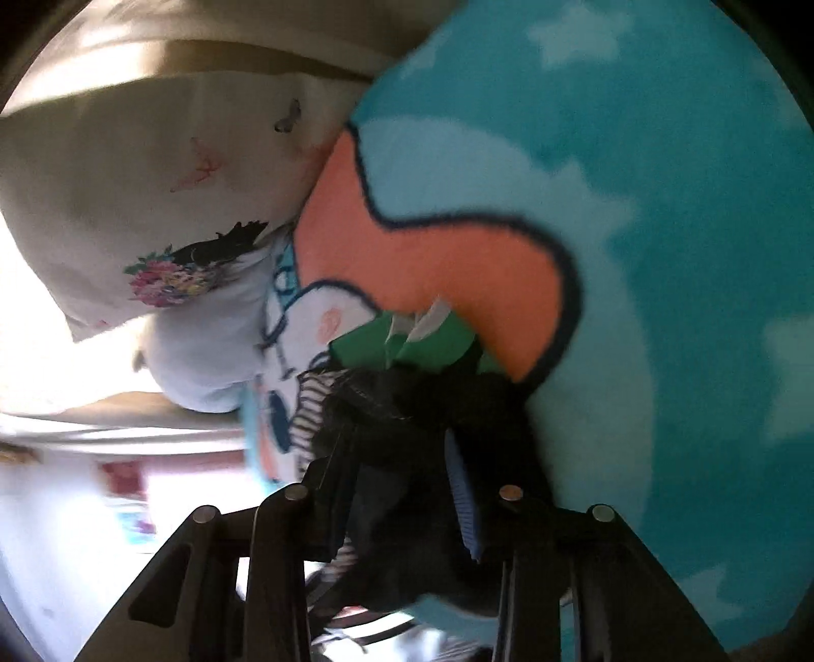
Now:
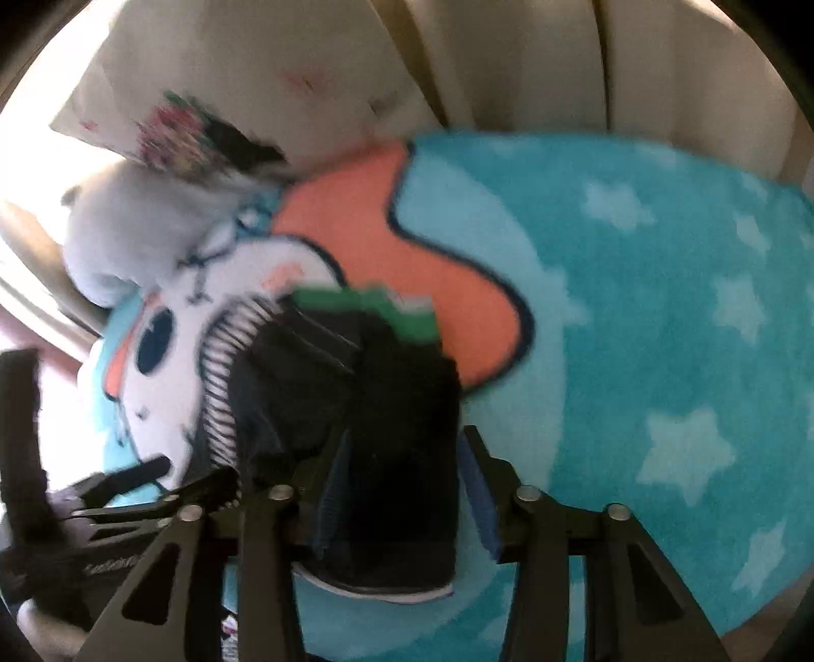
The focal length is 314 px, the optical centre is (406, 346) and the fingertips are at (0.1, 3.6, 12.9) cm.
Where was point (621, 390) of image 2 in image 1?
[716, 308]
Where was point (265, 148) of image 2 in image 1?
[237, 232]
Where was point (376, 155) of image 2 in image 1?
[333, 158]
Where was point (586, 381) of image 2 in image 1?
[666, 309]
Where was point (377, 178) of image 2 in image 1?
[345, 182]
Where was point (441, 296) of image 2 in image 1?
[461, 277]
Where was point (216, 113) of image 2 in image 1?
[173, 249]
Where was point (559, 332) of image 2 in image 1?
[607, 252]
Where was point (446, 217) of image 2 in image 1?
[420, 178]
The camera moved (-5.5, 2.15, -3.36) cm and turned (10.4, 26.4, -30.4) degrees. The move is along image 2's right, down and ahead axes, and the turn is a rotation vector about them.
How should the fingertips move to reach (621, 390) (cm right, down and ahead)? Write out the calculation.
In image 1: (716, 308)
Lens distortion: too large to triangulate
Depth ≈ 13.0 cm
Right of the camera ≈ 10.8 cm
Down from the camera ≈ 2.2 cm
From the fingertips = (right, down, depth) - fingertips = (10.8, 2.2, 13.0) - (0.1, 3.6, 12.9) = (10.7, -1.4, 0.1) cm
Would closing now pinch that exact spot? no
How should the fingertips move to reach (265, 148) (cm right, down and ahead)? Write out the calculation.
In image 1: (237, 232)
Lens distortion: too large to triangulate
Depth ≈ 21.7 cm
Right of the camera ≈ -12.6 cm
Down from the camera ≈ -17.5 cm
From the fingertips = (right, down, depth) - fingertips = (-12.6, -17.5, 21.7) - (0.1, 3.6, 12.9) = (-12.7, -21.1, 8.8) cm
Would closing now pinch that exact spot? no
